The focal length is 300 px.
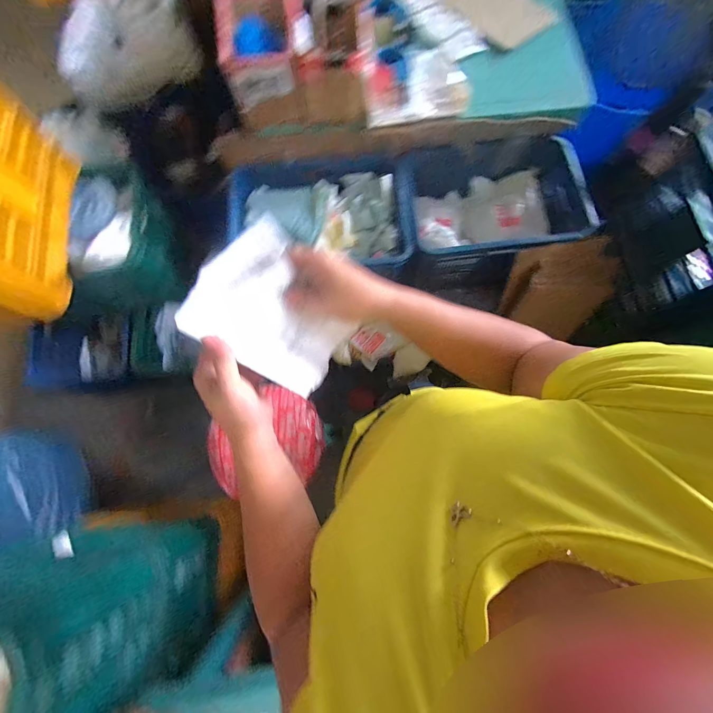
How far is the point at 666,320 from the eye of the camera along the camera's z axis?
29.13 inches

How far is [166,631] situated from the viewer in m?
0.651

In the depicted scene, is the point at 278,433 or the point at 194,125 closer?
the point at 278,433

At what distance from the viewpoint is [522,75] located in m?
1.001

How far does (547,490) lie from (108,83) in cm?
222.0

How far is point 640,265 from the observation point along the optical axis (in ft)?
2.430

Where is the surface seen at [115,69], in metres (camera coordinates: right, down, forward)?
(-1.124, -1.336, 1.400)

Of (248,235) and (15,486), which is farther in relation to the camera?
(15,486)

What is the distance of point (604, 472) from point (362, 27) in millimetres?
1099

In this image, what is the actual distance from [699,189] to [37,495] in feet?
6.289

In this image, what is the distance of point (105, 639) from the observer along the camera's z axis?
20.82 inches

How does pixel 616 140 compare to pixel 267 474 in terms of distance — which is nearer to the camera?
pixel 267 474

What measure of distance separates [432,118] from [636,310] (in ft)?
2.470

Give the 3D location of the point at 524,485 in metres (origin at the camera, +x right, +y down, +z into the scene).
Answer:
(0.096, 0.073, 0.171)

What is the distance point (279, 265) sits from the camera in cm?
32.5

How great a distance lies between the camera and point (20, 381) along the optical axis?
105.9 cm

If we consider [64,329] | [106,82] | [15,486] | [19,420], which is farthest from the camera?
[106,82]

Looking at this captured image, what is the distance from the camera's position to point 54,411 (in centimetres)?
114.6

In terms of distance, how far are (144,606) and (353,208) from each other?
1.108m

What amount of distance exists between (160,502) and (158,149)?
1618 mm

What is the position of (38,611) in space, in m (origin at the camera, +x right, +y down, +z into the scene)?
(-0.488, 0.391, 0.461)

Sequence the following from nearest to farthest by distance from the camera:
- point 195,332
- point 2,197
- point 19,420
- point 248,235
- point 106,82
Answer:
point 195,332
point 248,235
point 2,197
point 19,420
point 106,82

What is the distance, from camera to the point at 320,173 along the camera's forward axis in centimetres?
93.6
